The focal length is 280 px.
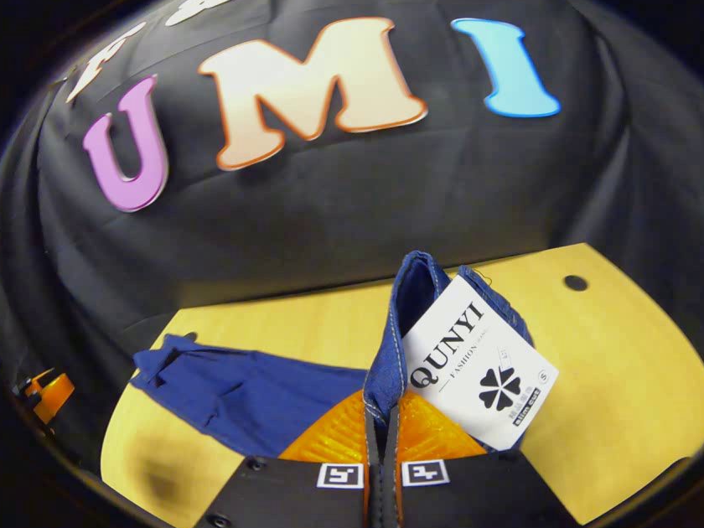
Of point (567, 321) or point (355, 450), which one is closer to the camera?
point (355, 450)

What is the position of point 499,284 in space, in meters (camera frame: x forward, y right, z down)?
(0.417, 0.257, 0.040)

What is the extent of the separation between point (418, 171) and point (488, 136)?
0.140 m

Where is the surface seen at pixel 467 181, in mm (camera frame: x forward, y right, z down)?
(403, 190, -160)

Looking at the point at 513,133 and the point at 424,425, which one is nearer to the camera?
the point at 424,425

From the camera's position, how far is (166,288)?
489 mm

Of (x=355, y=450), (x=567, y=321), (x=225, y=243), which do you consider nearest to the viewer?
(x=355, y=450)

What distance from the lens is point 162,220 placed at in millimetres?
401

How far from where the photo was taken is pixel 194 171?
14.13 inches

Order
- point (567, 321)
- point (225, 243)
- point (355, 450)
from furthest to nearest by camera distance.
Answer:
point (225, 243)
point (567, 321)
point (355, 450)

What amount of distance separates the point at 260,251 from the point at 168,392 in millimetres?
328

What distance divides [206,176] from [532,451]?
0.592 meters

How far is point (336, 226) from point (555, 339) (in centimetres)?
38.9

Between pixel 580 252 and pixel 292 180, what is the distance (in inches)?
23.73

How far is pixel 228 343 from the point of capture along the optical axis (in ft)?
1.411

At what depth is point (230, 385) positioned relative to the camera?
32.3 cm

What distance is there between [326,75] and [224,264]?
40.1 centimetres

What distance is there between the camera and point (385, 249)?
472 millimetres

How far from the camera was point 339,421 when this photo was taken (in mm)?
91

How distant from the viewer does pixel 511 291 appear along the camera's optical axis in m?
0.394

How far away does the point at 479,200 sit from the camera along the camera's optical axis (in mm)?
424

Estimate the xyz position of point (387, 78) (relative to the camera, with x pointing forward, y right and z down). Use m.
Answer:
(0.293, 0.041, -0.301)
